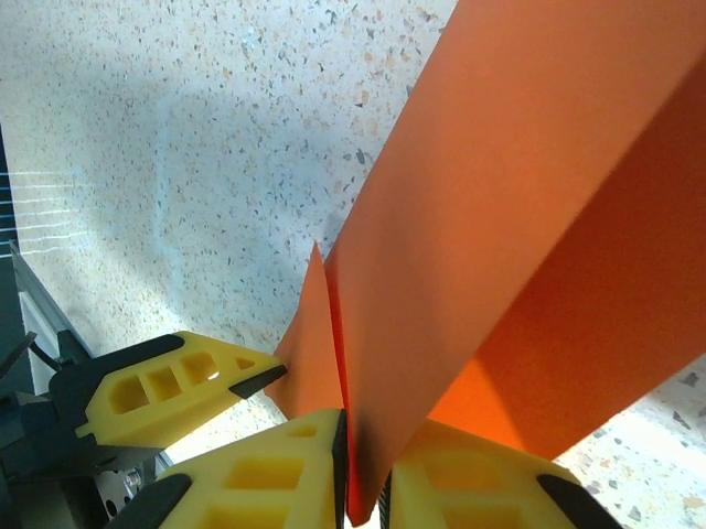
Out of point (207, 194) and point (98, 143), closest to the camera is point (207, 194).
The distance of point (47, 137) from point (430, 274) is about 42.0 cm.
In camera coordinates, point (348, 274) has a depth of 12.8 cm.
